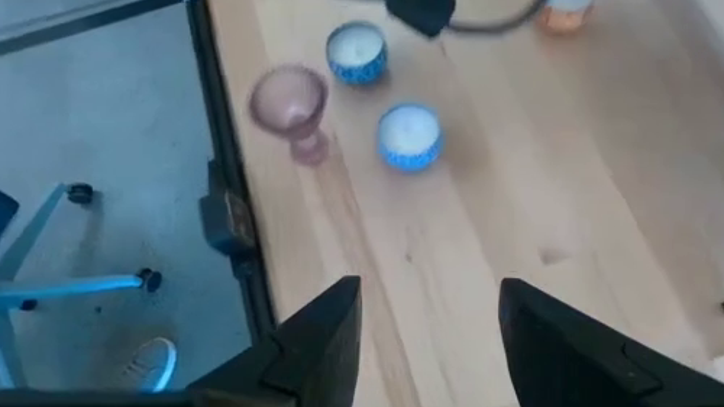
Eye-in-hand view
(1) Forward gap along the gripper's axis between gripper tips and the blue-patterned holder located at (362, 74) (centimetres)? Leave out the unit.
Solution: 40
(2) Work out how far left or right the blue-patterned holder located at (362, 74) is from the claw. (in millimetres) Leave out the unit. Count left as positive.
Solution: +41
